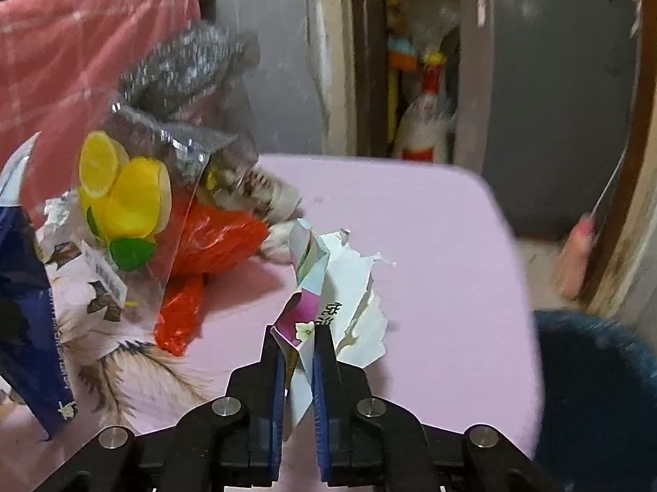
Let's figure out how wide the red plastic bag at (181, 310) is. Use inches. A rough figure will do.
About 1 inch across.

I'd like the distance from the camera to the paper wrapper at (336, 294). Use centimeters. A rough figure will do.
Approximately 13 centimeters.

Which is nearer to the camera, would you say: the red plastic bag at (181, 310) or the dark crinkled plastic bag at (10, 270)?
Looks like the dark crinkled plastic bag.

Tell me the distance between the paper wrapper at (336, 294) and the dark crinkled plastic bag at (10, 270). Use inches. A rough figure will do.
roughly 5 inches

